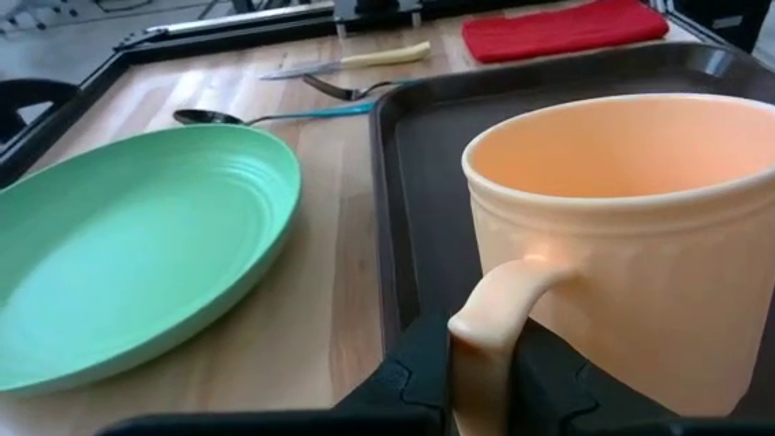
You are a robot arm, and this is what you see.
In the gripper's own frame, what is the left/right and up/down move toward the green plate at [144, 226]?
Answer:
0.244 m left, 0.045 m down
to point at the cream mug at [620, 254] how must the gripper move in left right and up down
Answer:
0.029 m right, 0.022 m up
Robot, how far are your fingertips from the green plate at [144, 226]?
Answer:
0.342 m
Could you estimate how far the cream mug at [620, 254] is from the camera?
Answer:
0.096 m
